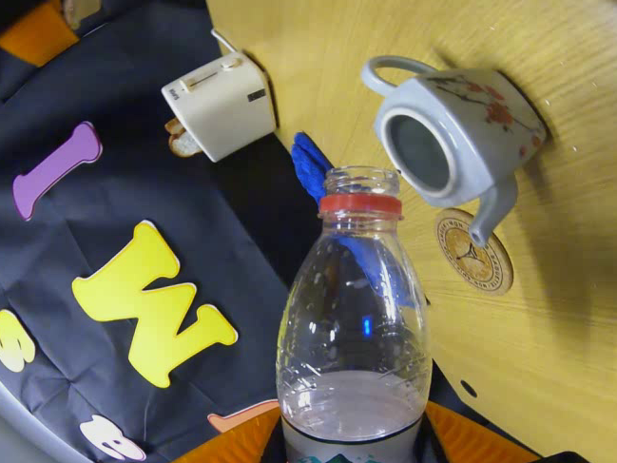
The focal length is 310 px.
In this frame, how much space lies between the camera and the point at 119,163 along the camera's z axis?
58.4 cm

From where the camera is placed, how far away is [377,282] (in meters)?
0.089

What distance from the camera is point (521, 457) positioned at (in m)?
0.051

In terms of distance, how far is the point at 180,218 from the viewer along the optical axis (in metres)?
0.595

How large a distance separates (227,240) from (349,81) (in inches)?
16.97

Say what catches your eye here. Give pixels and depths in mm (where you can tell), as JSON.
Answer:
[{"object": "white flowered teapot", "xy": [460, 135]}, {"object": "round coaster", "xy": [474, 252]}, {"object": "toaster", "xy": [221, 102], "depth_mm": 409}]

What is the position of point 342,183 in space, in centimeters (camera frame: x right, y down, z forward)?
(1.1, -1.8, 10.0)

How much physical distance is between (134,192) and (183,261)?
212 mm

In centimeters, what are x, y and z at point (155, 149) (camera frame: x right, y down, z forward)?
(-34.2, -21.7, 59.6)

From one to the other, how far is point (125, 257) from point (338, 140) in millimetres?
519

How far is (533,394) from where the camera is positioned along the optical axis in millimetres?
260

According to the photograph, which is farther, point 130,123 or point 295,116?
point 130,123

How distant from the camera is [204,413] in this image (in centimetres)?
58.2

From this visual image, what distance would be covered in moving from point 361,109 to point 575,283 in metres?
0.256

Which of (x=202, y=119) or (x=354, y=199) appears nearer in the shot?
(x=354, y=199)

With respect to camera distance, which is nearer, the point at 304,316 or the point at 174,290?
the point at 304,316

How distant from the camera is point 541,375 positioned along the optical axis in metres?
0.231

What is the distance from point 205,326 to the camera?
586mm
